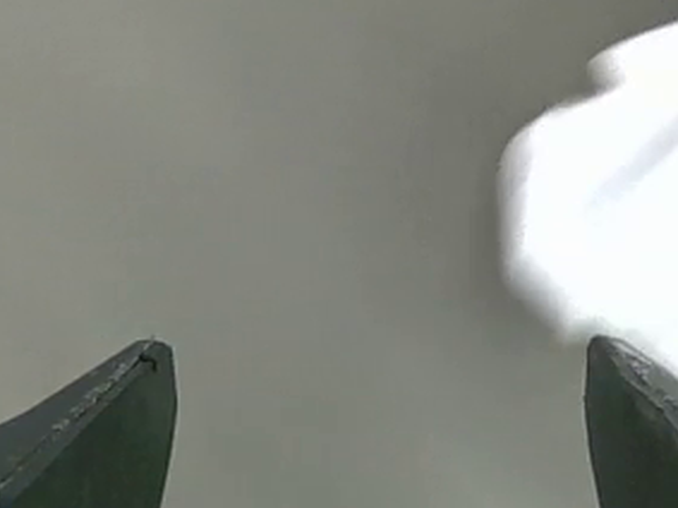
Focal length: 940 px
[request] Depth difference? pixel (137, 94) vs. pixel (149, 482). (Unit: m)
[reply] 0.124
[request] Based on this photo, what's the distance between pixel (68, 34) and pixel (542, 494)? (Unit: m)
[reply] 0.180
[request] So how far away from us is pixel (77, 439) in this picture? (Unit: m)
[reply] 0.106
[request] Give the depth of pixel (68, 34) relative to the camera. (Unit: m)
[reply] 0.267
